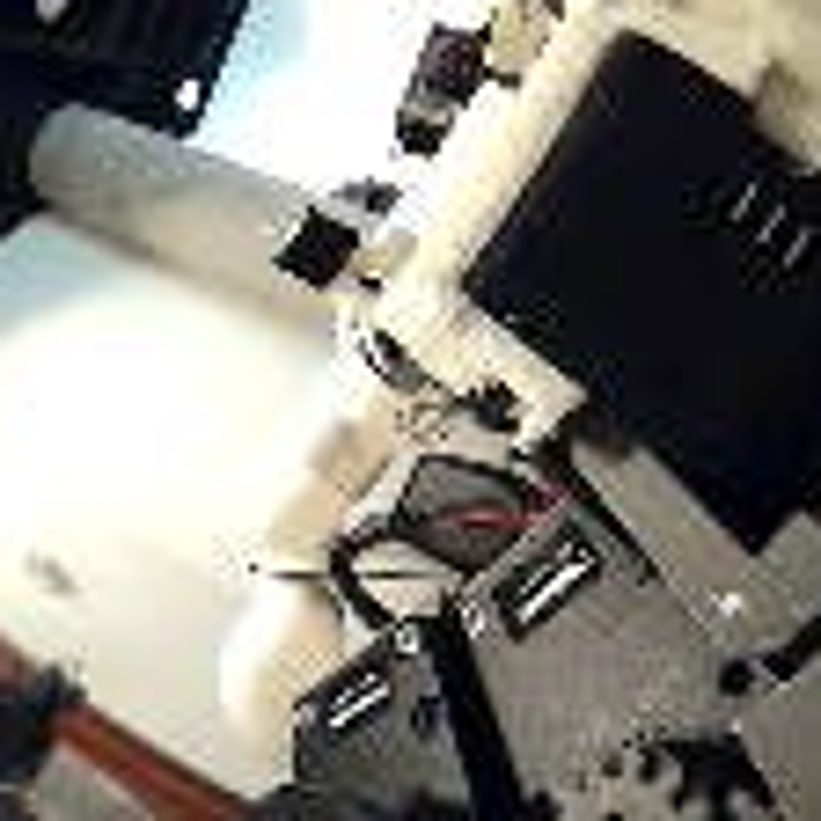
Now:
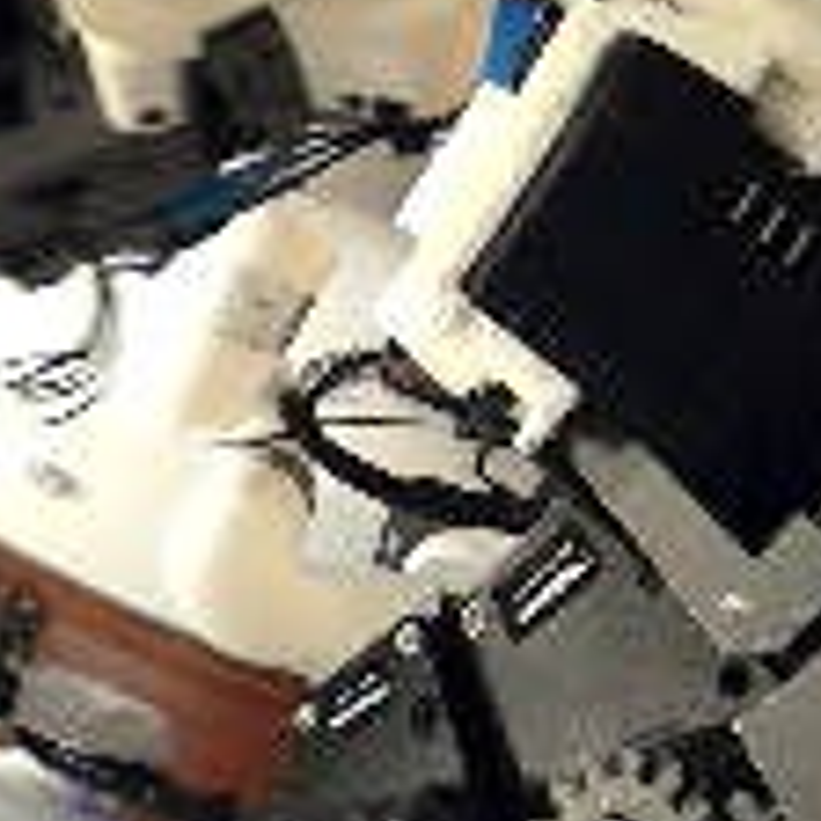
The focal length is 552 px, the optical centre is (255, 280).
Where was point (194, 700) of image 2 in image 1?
[173, 812]
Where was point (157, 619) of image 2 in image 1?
[137, 737]
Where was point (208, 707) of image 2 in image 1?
out of view
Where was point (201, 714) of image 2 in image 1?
out of view
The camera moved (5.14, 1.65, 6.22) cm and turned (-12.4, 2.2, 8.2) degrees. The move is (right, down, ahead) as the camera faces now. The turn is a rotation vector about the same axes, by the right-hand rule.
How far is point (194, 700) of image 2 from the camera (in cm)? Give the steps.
In image 1: (173, 812)
Lens distortion: too large to triangulate
Estimated depth: about 127.1 cm
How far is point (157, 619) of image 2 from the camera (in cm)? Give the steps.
In image 1: (137, 737)
Lens distortion: too large to triangulate
Estimated depth: about 142.6 cm
